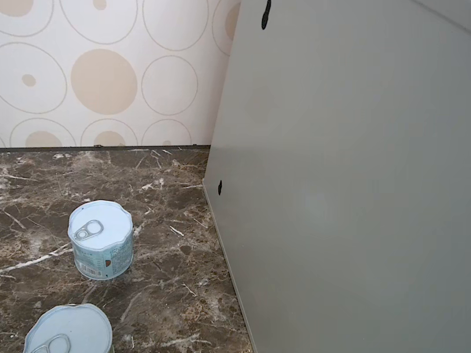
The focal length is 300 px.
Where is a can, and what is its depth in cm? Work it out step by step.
Pixel: (100, 220)
Edge pixels: (99, 200), (101, 279)
Apparent size = √((101 - 99)² + (279 - 200)²) = 79 px
Actual size ≈ 9.4 cm
Distance from the camera = focal length · actual size / apparent size = 300 · 9.4 / 79 = 35.7 cm
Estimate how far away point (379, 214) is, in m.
0.179
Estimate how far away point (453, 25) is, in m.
0.133
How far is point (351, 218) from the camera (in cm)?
20.1
